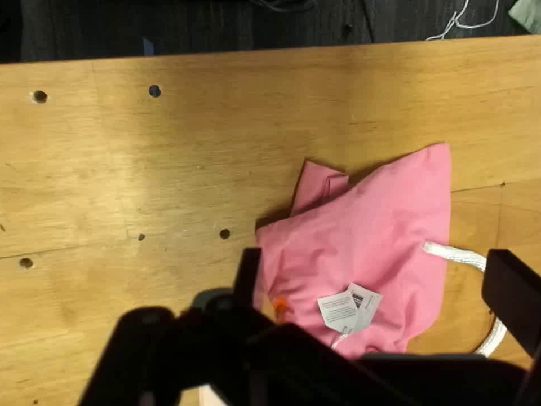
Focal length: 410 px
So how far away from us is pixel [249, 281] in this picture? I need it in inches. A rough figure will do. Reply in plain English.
Relative to the camera, pixel [249, 281] sits at a depth of 5 inches.

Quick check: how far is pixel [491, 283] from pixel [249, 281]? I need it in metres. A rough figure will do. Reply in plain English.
The estimated distance from pixel [249, 281] to pixel [491, 283] is 0.09 metres.

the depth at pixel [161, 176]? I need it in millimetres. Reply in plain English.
The z-distance from the camera to pixel [161, 176] is 347 millimetres.

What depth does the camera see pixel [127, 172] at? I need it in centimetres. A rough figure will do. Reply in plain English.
Pixel [127, 172] is at a depth of 34 centimetres.

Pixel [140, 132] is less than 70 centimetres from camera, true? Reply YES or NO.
YES

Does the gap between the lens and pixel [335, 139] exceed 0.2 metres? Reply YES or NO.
YES

